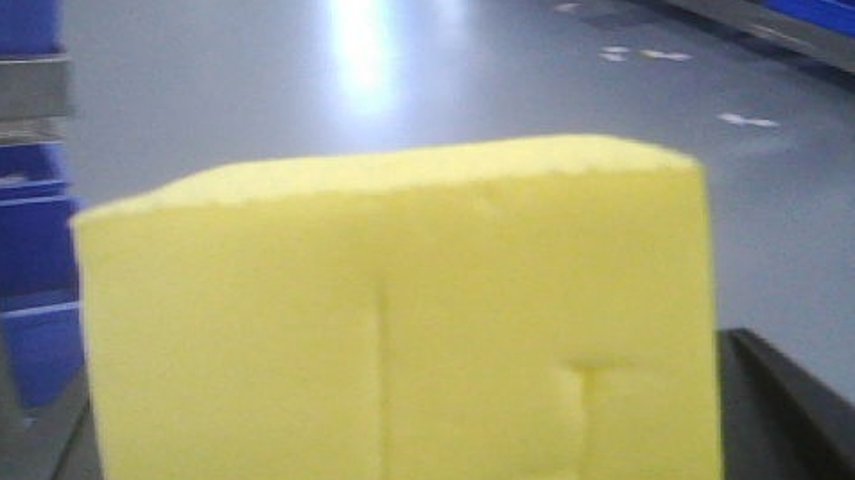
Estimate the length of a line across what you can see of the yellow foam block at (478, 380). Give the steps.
True span ≈ 5.8 cm
Edge pixels: (93, 399), (717, 369)
Apparent span = √((717 − 93)² + (399 − 369)²) = 625 px
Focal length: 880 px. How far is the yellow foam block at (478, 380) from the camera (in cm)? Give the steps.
Depth = focal length × true span ÷ apparent span = 880 × 5.8 ÷ 625 = 8.2 cm
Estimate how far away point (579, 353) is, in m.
0.08
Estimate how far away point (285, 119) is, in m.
2.62
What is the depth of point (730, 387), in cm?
10.1
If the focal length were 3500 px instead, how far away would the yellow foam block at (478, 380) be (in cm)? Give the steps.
Depth = focal length × true span ÷ apparent span = 3500 × 5.8 ÷ 625 = 32.5 cm
